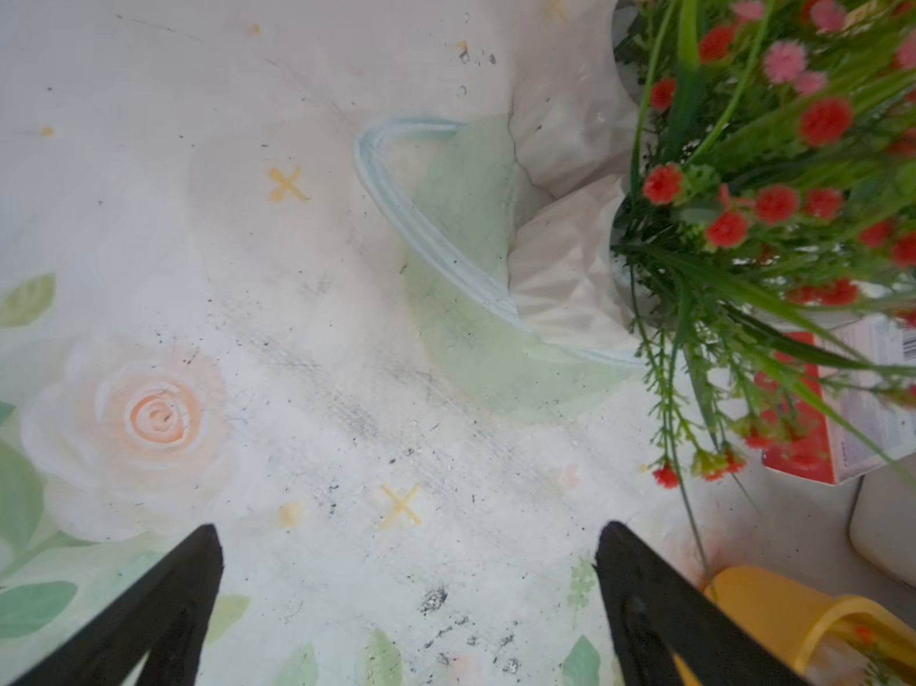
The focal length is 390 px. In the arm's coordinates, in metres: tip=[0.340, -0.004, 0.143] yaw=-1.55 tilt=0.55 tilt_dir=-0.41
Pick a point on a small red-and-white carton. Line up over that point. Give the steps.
Small red-and-white carton: pixel (864, 412)
Where the gripper would land: (358, 427)
Offset right in the picture ≈ 0.353 m
Offset up in the picture ≈ -0.002 m
Picture right, in the arm's axes = (cos(yaw), sin(yaw)) = (cos(-1.55), sin(-1.55)) = (0.021, -1.000)
Picture up, in the arm's axes = (-sin(yaw), cos(yaw)) = (1.000, 0.021)
Move = offset right · picture right + offset up · picture up = 0.353 · (0.021, -1.000) + (-0.002) · (1.000, 0.021) = (0.005, -0.353) m
New position = tip + move = (0.340, -0.004) + (0.005, -0.353) = (0.345, -0.357) m
Length of the move = √(0.005² + (-0.353)²) = 0.353 m
Already lined up (within 0.02 m)? 0.353 ≥ 0.02, so no
